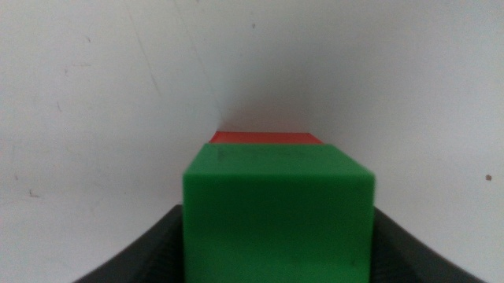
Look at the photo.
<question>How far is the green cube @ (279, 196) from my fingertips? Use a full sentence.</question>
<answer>The distance separating the green cube @ (279, 196) from the fingertips is 2.9 cm.</answer>
